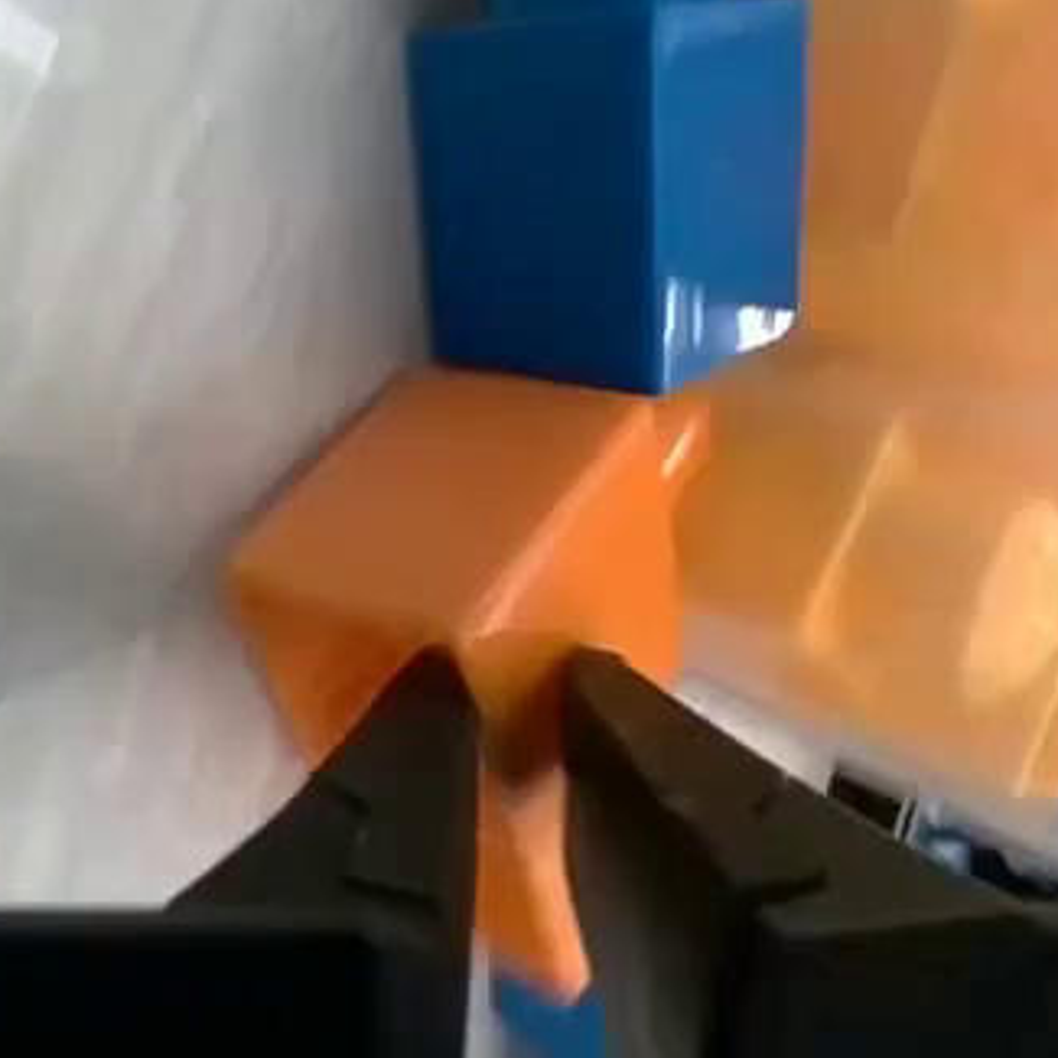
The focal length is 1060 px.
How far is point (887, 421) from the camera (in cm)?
13.3
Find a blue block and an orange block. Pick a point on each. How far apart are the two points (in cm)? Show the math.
Blue block: pixel (610, 118), depth ≈ 10.5 cm
Orange block: pixel (467, 535), depth ≈ 10.2 cm
Gap in the image plane ≈ 4.4 cm
Depth gap = 10.5 − 10.2 = 0.3 cm
Distance = √(gap in the image plane² + depth gap²) = √(4.4² + 0.3²) = 4.4 cm
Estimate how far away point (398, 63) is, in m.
0.111
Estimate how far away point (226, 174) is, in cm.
9.8
